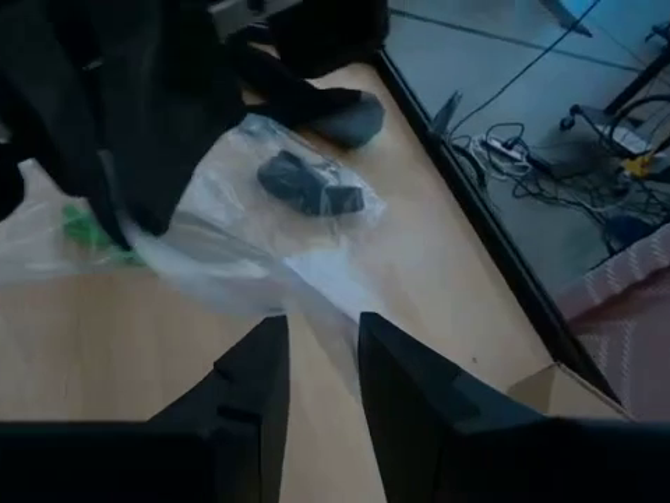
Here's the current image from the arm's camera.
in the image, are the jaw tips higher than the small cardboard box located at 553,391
Yes.
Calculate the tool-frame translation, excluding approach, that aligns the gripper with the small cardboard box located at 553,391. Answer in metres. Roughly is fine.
Right: 0.18 metres, then down: 0.14 metres.
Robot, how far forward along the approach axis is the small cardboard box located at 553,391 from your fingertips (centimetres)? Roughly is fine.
16 centimetres.
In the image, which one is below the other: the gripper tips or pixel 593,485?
Pixel 593,485.
